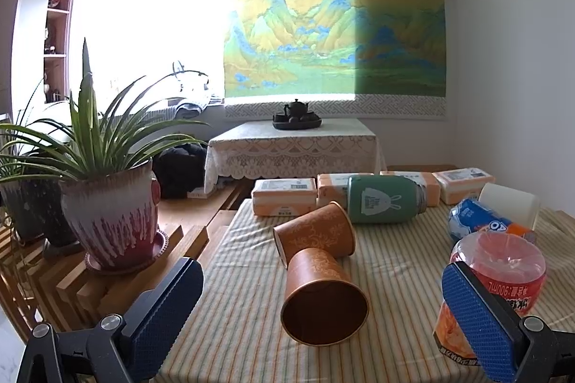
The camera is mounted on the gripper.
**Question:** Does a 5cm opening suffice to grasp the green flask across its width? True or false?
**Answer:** false

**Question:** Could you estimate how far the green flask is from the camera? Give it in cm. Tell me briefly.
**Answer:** Looks like 43.2cm.

